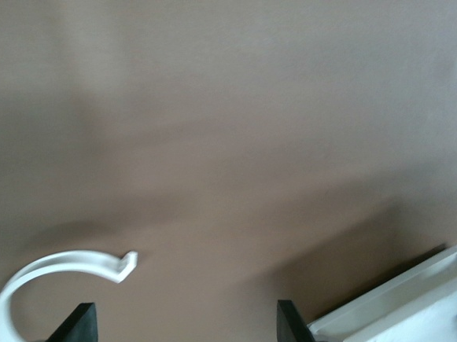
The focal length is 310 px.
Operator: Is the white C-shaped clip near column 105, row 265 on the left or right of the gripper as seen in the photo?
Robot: left
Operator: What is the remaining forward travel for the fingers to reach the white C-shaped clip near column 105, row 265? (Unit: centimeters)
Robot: 15.7
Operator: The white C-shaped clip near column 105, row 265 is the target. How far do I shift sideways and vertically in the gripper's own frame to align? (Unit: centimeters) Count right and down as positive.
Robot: -9.9, 3.0
